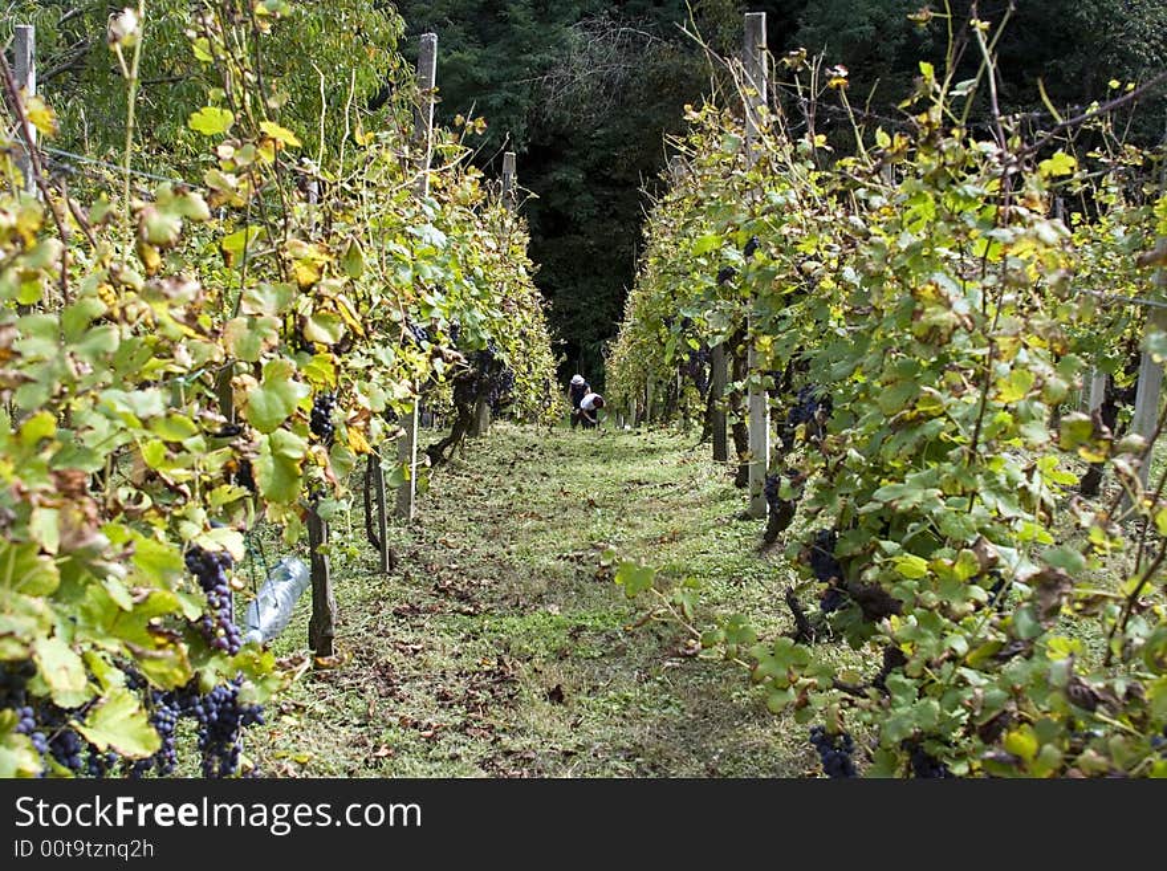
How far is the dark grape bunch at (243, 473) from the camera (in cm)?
215.4
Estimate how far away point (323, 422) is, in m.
2.408
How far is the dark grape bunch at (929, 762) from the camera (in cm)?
168.3
